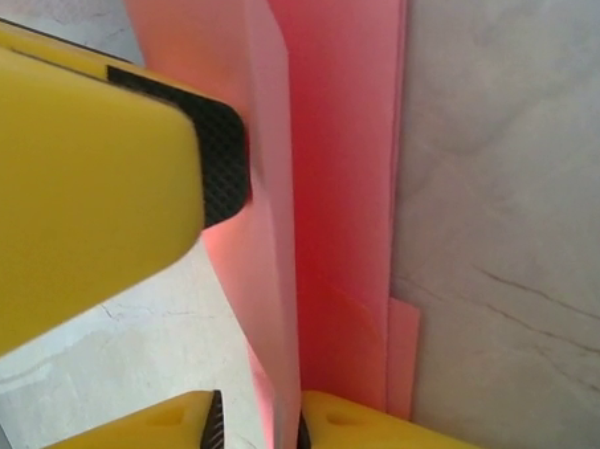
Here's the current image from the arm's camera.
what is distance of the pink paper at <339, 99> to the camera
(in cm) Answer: 8.1 cm
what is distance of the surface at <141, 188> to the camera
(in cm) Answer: 4.6 cm
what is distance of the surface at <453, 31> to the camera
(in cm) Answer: 6.9 cm
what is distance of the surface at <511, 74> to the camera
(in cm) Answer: 6.5 cm
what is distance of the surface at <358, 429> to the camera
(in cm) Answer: 7.5 cm
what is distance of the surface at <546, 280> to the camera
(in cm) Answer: 6.6 cm
